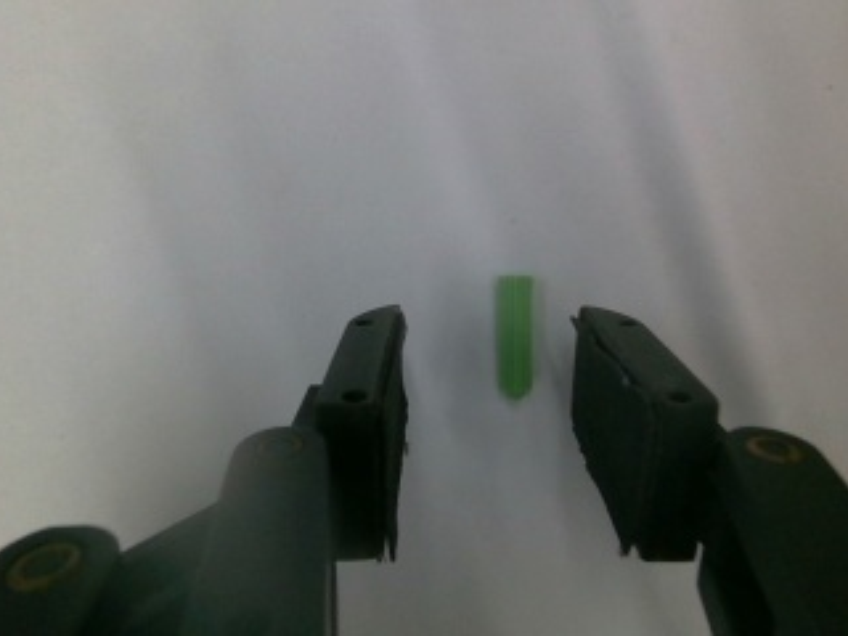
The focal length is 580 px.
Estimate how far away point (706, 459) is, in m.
0.069
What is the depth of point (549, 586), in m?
0.127
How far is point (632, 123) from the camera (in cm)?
11.8
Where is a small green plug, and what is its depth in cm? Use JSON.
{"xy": [515, 340], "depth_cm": 11.9}
